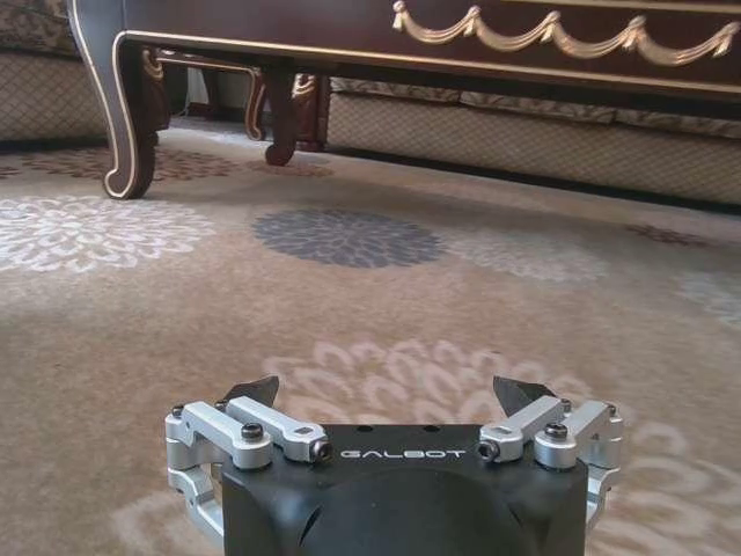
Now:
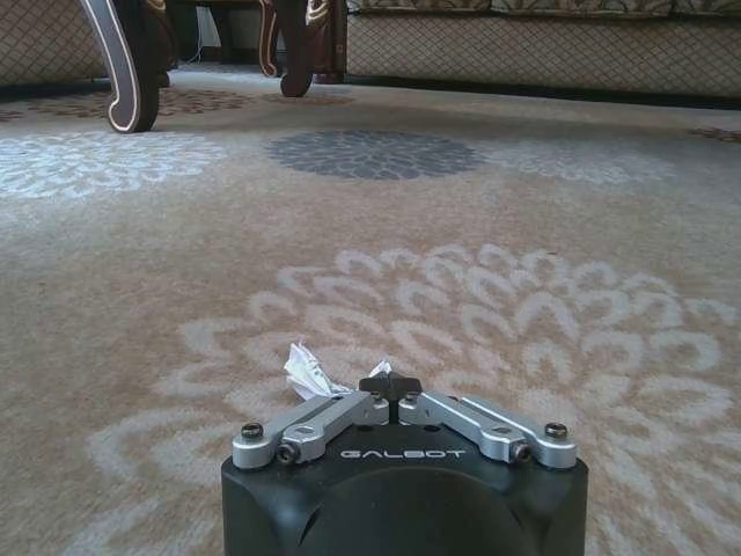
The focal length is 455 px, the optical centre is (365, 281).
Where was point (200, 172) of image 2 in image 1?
[192, 249]
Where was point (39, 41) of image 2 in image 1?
[41, 102]
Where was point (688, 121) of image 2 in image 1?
[627, 215]
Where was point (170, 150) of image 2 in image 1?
[163, 222]
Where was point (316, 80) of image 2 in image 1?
[298, 148]
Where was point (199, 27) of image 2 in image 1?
[189, 84]
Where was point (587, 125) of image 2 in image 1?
[540, 215]
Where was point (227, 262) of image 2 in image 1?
[220, 349]
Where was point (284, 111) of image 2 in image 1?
[268, 182]
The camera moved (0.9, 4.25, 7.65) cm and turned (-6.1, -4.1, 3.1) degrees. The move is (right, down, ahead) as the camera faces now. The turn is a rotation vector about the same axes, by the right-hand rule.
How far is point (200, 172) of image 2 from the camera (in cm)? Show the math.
In image 1: (192, 249)
Lens distortion: small
With the camera's turn undone = (192, 249) rotated by (6.1, 4.1, -3.1) degrees = (224, 210)
Disparity in y = 210 - 172 = 38 px
Pixels from centre = 210 - 281 = -71 px
Depth = (focal length · move down - pixels from centre · move ahead) / disparity = (455 · 4.25 - (-71) · 7.65) / 38 = (1933.75 - (-543.15)) / 38 = 2476.9 / 38 = 65.2 cm
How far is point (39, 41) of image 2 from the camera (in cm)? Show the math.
In image 1: (41, 102)
Lens distortion: small
With the camera's turn undone = (41, 102) rotated by (6.1, 4.1, -3.1) degrees = (64, 71)
Disparity in y = 71 - 41 = 30 px
Pixels from centre = 71 - 281 = -210 px
Depth = (focal length · move down - pixels from centre · move ahead) / disparity = (455 · 4.25 - (-210) · 7.65) / 30 = (1933.75 - (-1606.5)) / 30 = 3540.25 / 30 = 118.0 cm
